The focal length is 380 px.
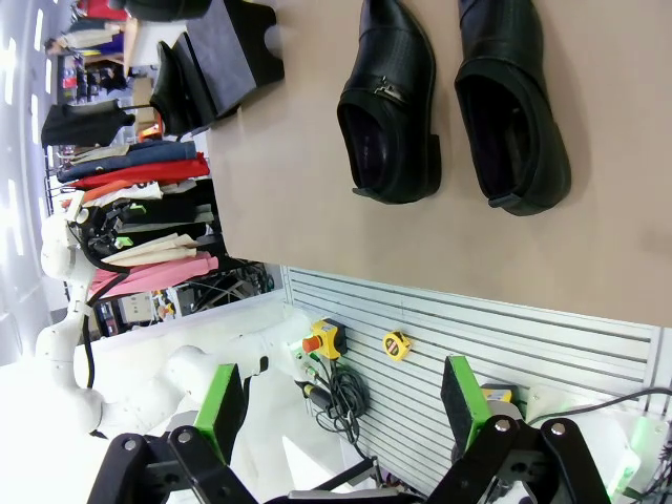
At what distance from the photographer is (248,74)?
0.63m

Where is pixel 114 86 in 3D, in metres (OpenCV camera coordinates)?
(-4.061, -3.123, 5.659)

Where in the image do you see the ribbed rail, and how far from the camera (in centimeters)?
[473,327], 61.5 centimeters

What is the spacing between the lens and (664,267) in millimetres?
246

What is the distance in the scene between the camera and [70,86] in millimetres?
5947

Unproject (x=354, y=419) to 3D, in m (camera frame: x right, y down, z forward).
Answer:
(0.044, 0.422, 0.939)

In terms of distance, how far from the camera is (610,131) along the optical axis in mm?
262

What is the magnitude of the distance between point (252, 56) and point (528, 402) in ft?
2.49

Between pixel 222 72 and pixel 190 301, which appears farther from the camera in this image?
pixel 190 301

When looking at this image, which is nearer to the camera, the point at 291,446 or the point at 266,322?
the point at 291,446

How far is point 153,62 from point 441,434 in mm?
4143

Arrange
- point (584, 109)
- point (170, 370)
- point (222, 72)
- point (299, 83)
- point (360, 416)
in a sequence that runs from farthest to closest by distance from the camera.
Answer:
point (360, 416)
point (170, 370)
point (222, 72)
point (299, 83)
point (584, 109)

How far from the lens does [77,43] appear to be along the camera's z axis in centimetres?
296.0

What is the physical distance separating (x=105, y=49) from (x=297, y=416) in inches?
166.75

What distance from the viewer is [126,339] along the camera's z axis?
5.740 ft

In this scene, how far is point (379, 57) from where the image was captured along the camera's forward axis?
388 mm

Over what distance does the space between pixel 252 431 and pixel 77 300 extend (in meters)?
1.56

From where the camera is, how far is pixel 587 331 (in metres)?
0.44
